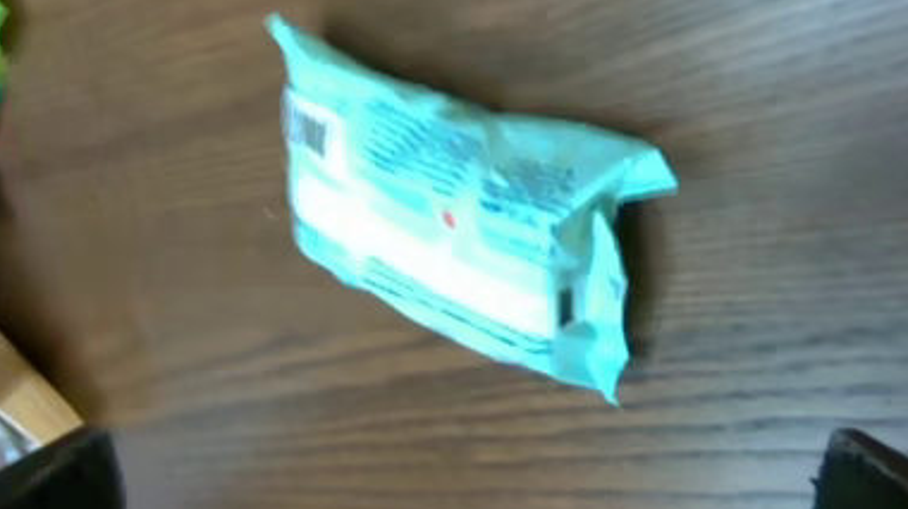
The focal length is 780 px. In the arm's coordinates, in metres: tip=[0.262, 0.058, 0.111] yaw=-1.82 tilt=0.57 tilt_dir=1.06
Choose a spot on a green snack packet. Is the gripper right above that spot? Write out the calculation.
Green snack packet: at (457, 199)
Where the gripper would land: (724, 206)
Gap right in the picture ≈ -0.056 m
Gap up in the picture ≈ 0.003 m
Picture right, in the arm's axes = (cos(yaw), sin(yaw)) = (cos(-1.82), sin(-1.82)) = (-0.247, -0.969)
Picture up, in the arm's axes = (-sin(yaw), cos(yaw)) = (0.969, -0.247)
Move = gap right × picture right + gap up × picture up = -0.056 × (-0.247, -0.969) + 0.003 × (0.969, -0.247) = (0.017, 0.054) m
Target = tip + move = (0.262, 0.058) + (0.017, 0.054) = (0.279, 0.112) m
Length of the move = √(0.017² + 0.054²) = 0.057 m
Lined up (within 0.02 m)? 0.057 ≥ 0.02, so no
